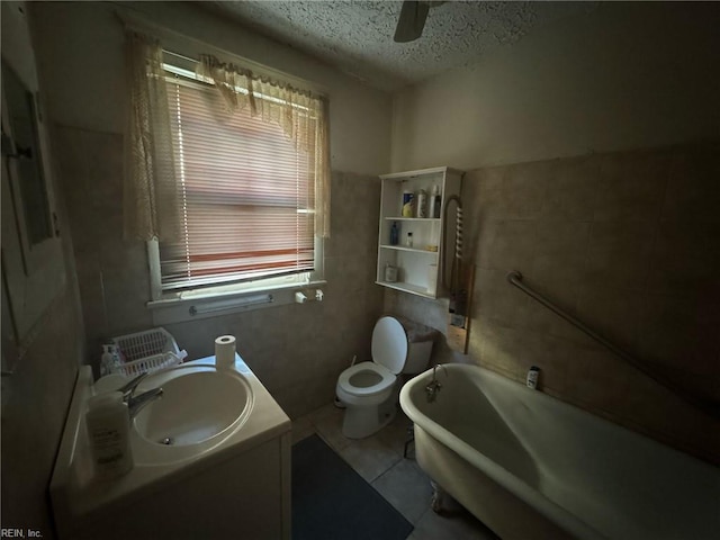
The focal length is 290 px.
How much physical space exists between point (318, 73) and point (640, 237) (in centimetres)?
210

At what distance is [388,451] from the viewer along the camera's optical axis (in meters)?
1.96

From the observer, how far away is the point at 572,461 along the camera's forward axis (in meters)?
1.55

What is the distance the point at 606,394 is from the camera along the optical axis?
1500mm

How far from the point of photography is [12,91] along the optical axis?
0.64 m

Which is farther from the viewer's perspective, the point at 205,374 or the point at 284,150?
the point at 284,150

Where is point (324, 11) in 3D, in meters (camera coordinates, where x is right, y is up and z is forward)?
(-0.18, 1.33, 1.48)

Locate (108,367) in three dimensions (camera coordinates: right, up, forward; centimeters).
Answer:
(-115, -44, 131)

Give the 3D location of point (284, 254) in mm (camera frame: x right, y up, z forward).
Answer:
(-538, 108, 2031)

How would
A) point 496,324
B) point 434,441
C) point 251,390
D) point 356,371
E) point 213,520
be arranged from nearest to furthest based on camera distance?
1. point 213,520
2. point 251,390
3. point 434,441
4. point 496,324
5. point 356,371

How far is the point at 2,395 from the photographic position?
449 mm

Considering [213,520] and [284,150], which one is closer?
[213,520]

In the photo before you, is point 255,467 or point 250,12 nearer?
point 255,467

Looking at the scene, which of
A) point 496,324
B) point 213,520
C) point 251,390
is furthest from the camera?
point 496,324

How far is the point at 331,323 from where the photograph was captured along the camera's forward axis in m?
2.31

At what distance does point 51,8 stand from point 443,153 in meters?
2.11

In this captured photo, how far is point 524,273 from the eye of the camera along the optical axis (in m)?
1.74

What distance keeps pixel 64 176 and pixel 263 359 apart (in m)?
1.42

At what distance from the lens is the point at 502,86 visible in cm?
176

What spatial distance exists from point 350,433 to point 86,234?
1954 mm

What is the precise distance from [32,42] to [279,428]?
63.5 inches

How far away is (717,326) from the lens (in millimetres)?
1210

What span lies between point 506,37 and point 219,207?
6.32ft
